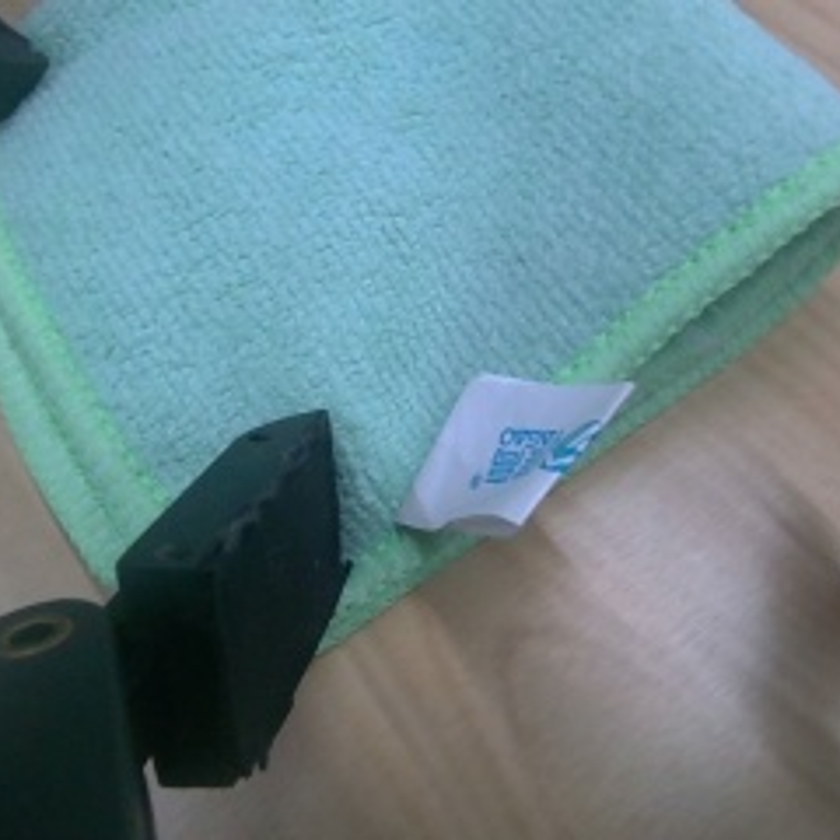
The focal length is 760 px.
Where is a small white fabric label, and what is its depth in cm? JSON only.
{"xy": [523, 428], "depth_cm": 9.2}
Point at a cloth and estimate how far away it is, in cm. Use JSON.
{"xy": [313, 204], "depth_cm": 11.8}
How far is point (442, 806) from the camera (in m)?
0.094
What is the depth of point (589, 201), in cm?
10.6
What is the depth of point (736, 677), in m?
0.101
